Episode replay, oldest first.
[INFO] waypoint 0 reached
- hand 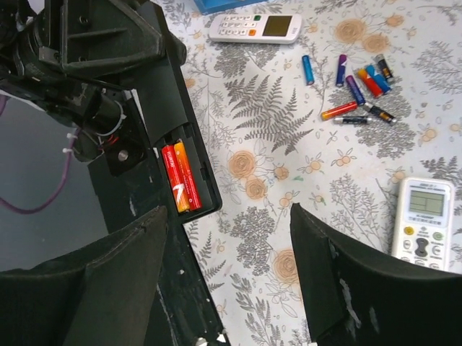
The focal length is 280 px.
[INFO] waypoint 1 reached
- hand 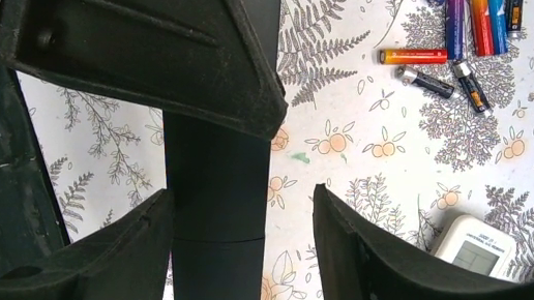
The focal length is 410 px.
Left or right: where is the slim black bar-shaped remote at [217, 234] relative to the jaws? The answer is left.
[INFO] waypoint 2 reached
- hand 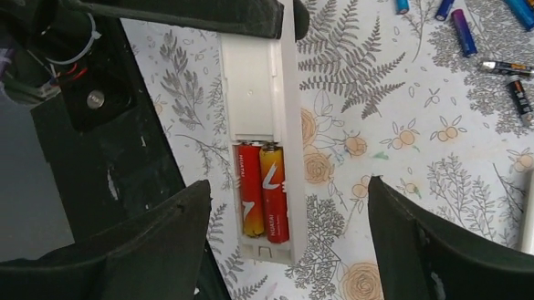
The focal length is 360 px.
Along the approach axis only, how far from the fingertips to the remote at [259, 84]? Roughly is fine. 0.03 m ahead.
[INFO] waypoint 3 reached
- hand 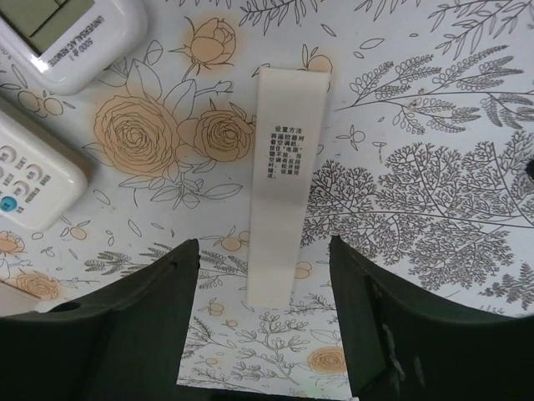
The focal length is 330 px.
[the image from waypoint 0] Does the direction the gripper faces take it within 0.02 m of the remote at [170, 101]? No
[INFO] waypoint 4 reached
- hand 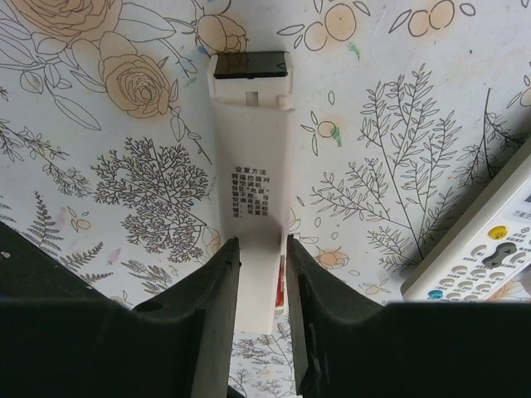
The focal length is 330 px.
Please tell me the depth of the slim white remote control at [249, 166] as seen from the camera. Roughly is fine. About 0.12 m.
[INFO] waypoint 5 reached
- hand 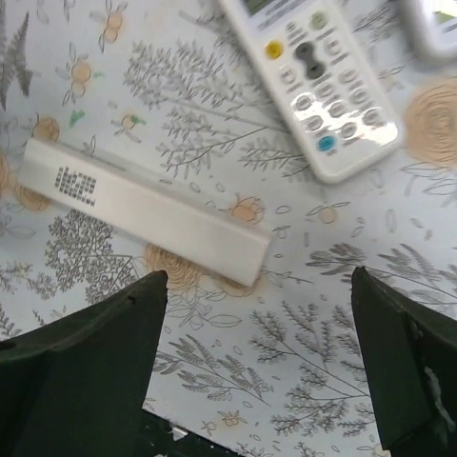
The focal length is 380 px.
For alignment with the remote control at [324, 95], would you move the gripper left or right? Pretty sure it's right.
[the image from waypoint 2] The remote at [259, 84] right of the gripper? No
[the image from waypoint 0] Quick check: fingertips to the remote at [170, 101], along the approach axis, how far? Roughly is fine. The remote at [170, 101] is 0.07 m ahead.
